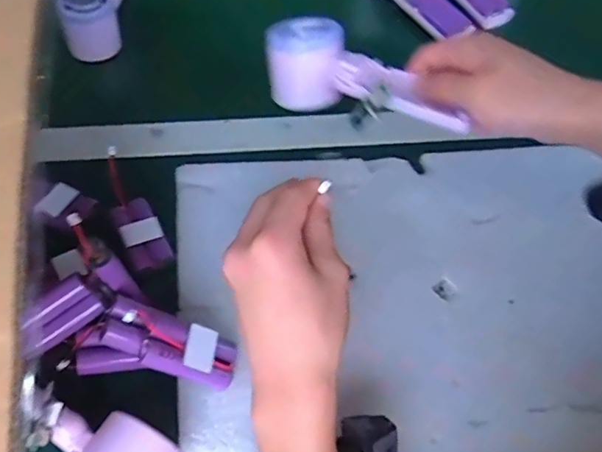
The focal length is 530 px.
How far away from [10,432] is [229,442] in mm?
206

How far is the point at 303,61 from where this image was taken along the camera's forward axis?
1.353 feet

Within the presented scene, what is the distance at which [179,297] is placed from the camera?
1.333ft

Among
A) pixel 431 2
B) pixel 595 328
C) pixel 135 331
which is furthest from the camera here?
pixel 431 2

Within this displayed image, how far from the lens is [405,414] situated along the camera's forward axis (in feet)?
1.257

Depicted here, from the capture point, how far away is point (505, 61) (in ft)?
1.210

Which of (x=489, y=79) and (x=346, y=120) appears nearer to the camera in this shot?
(x=489, y=79)

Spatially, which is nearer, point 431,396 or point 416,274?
point 431,396

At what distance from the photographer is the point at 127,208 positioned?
0.436m

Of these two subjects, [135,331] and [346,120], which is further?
[346,120]

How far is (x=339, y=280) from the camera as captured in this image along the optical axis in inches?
11.81

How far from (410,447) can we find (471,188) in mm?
227

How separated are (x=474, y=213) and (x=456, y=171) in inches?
1.58

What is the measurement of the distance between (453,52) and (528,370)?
0.233m

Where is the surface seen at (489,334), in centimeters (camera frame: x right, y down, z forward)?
(14.2, 8.4, 42.3)

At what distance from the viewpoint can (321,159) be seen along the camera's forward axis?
0.498m

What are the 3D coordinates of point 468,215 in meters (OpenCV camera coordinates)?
(0.141, -0.007, 0.481)

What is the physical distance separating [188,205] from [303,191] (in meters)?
0.171

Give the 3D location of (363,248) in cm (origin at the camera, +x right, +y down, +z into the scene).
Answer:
(4.9, 2.0, 44.8)

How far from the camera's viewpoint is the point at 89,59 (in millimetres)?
538

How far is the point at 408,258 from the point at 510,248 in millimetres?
84

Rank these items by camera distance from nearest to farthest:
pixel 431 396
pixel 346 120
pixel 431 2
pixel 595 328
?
1. pixel 431 396
2. pixel 595 328
3. pixel 346 120
4. pixel 431 2

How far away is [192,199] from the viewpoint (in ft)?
1.492
